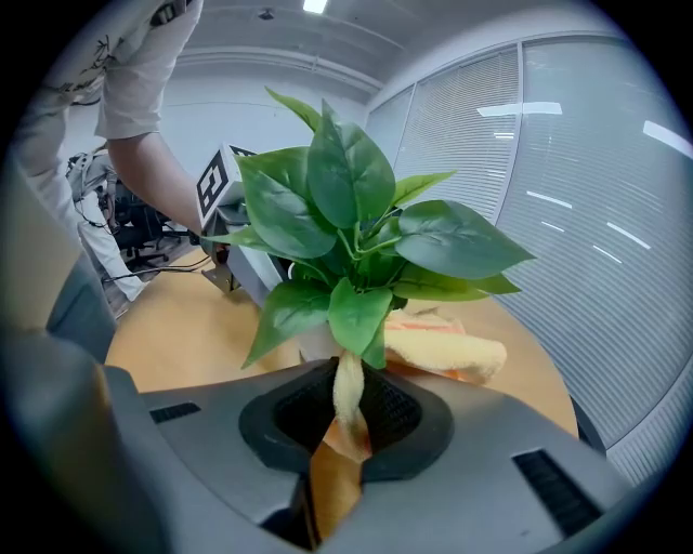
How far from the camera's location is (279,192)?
0.283 feet

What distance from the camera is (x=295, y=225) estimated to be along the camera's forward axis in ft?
0.29

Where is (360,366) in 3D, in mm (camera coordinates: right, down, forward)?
(6, 57, 95)

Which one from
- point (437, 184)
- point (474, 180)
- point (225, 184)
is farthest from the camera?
point (437, 184)

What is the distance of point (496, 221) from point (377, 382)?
3.153 feet

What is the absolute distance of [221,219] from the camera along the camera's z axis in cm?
12.3

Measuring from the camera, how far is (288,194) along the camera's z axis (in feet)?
0.28

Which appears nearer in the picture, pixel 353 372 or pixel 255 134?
pixel 353 372

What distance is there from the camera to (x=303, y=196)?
0.09 meters

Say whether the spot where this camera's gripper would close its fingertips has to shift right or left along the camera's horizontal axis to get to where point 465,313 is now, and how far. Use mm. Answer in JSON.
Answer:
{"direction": "right", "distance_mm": 302}

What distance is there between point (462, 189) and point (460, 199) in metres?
0.06

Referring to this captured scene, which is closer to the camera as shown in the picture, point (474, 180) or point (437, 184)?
point (474, 180)

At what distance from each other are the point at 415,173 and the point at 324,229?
1444 mm

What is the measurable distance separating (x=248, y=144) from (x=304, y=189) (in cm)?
290.6

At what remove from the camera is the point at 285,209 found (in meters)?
0.09

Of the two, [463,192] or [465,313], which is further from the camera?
[463,192]

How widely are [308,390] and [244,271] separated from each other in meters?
0.10

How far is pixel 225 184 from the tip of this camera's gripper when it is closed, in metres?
0.17

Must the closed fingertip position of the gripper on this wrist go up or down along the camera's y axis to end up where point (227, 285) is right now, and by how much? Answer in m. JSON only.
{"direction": "up", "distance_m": 0.042}

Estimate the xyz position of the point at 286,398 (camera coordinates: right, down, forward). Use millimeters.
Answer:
(-28, 53, 59)

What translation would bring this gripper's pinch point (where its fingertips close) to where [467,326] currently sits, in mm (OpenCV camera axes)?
(267, 59, 202)

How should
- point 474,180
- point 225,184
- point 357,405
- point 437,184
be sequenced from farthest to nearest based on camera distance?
point 437,184 > point 474,180 > point 225,184 > point 357,405

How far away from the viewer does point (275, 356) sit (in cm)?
17.0

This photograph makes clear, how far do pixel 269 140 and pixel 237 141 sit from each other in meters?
0.48

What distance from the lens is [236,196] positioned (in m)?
0.13

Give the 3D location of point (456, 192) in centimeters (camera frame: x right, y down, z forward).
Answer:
(66.1, -52.1, 84.5)

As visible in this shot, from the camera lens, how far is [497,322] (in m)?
0.36
